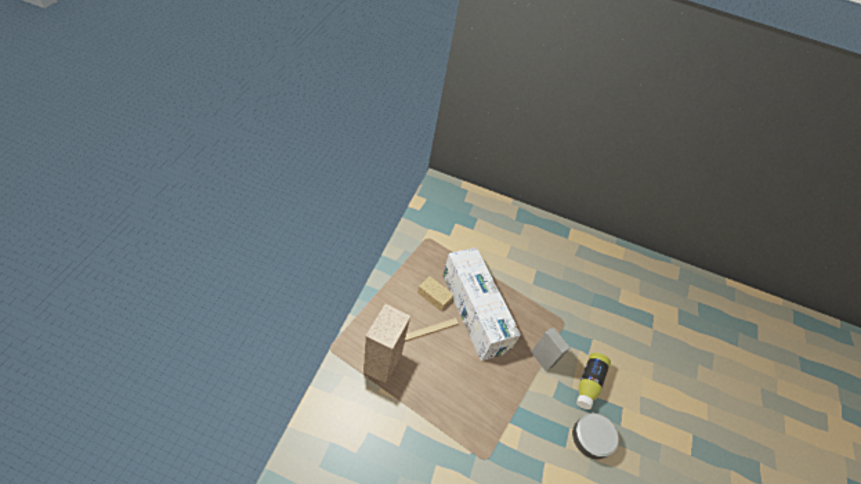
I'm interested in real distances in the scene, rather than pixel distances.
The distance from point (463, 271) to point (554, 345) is 245 mm.
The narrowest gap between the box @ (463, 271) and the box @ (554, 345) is 51 mm.
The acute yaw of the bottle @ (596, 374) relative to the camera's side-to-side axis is 62 deg.
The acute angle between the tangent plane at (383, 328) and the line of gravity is 90 deg.
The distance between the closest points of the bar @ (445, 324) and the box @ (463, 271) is 16 mm.
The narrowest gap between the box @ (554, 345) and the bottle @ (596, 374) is 59 mm.
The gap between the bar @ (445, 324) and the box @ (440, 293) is 29 mm.
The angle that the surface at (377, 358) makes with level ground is 90 deg.
